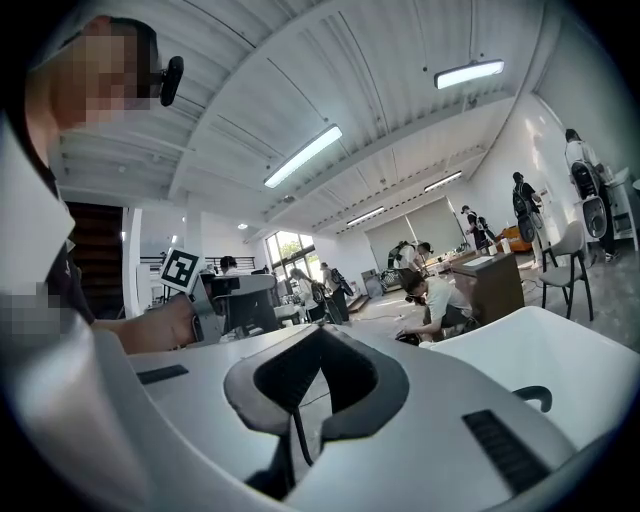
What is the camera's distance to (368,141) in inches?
81.60

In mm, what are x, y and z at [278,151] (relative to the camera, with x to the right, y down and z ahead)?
(-591, -1424, 1868)

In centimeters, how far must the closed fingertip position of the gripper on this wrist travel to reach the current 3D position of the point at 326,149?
256.7

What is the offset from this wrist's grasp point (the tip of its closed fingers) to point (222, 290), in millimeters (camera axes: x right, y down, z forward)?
(-147, 8, 104)

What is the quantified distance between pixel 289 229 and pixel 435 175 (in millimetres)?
4237

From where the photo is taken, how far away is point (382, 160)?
2.63 m

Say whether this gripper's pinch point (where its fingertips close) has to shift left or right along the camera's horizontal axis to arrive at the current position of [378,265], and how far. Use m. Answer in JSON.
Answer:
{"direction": "right", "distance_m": 2.127}

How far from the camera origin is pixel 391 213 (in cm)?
495.9

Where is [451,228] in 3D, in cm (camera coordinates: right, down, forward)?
(439.9, -78.6, 409.2)

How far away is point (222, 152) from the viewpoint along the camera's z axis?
1.55 m

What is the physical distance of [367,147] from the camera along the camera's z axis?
2136 millimetres

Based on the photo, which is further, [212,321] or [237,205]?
[237,205]

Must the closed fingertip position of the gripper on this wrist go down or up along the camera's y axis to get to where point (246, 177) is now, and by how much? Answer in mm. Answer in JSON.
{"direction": "up", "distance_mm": 1247}

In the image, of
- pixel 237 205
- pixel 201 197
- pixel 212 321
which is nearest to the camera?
pixel 212 321

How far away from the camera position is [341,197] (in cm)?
369.1

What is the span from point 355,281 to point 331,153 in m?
4.41

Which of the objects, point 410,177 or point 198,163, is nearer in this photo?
point 198,163

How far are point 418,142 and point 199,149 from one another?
141.93 inches

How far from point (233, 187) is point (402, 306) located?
4.28 meters

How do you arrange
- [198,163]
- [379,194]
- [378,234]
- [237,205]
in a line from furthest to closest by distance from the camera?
[378,234], [379,194], [237,205], [198,163]

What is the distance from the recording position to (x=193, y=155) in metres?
1.37

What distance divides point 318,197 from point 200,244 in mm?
2580

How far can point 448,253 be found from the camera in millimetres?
4181

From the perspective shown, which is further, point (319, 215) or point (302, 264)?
point (302, 264)

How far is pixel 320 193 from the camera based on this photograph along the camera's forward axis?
10.712ft

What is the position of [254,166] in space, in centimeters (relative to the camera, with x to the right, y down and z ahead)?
(-98.9, -128.7, 199.0)

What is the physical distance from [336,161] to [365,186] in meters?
1.35
